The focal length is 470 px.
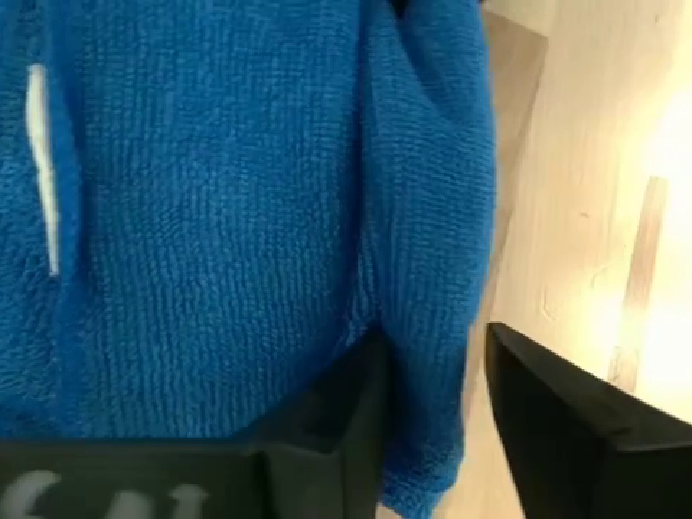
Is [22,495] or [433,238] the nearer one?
[22,495]

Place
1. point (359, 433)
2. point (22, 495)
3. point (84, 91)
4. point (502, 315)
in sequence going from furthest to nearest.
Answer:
point (502, 315) → point (84, 91) → point (359, 433) → point (22, 495)

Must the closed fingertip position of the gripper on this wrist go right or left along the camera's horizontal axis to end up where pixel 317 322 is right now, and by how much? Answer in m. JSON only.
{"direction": "left", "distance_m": 0.027}

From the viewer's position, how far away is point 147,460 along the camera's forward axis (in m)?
0.04

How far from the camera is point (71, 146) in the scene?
9.3 cm

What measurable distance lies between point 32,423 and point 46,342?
0.02 meters

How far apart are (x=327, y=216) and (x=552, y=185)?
66 mm

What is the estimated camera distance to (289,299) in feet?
0.33

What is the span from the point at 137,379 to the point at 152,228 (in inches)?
1.19

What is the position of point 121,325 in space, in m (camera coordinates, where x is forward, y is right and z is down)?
(0.096, -0.044, 0.013)

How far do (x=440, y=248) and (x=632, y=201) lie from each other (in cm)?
7.7

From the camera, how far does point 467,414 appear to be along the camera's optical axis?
0.12 m

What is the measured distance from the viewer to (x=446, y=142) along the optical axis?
9.5 centimetres

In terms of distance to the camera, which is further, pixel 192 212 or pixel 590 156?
pixel 590 156

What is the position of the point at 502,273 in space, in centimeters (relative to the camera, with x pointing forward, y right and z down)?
(12.3, 4.2, 0.4)

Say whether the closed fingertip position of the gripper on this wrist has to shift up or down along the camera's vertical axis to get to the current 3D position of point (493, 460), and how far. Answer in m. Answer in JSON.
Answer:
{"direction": "down", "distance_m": 0.035}

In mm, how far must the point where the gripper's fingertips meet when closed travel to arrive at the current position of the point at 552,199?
55

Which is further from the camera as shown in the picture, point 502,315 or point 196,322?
point 502,315

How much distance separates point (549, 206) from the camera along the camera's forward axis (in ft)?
0.41

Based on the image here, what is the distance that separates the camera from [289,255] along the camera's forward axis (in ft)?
0.33

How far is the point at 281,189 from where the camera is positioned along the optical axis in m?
0.10

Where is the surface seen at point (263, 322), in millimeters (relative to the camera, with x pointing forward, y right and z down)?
(100, -17, 13)

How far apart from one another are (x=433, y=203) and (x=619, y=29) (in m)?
0.09

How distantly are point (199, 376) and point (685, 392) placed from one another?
147 millimetres

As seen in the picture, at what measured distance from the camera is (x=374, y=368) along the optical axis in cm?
8.1

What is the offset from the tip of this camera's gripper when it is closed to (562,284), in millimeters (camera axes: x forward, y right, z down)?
(19, 41, -13)

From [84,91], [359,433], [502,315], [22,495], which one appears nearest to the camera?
[22,495]
